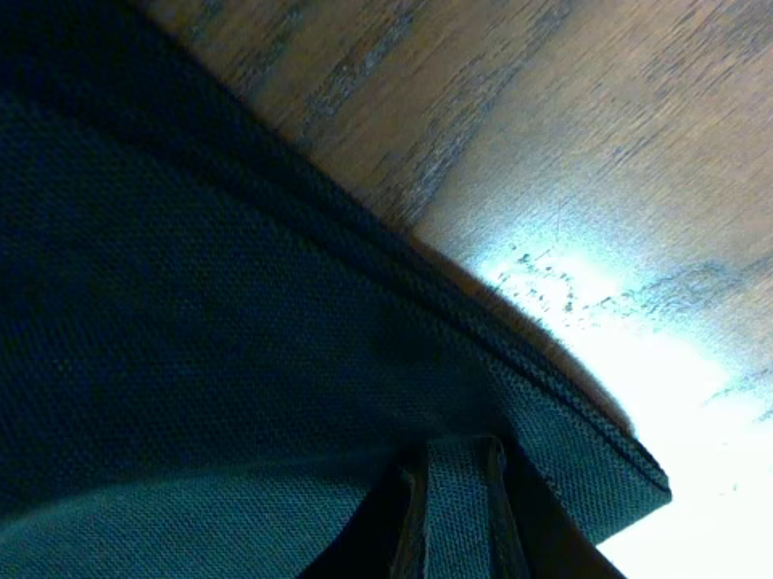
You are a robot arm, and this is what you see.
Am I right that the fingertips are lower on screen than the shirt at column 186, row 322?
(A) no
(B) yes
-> B
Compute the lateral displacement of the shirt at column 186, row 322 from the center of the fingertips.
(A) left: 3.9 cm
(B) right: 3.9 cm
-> A
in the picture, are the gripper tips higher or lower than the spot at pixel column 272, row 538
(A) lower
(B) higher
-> B
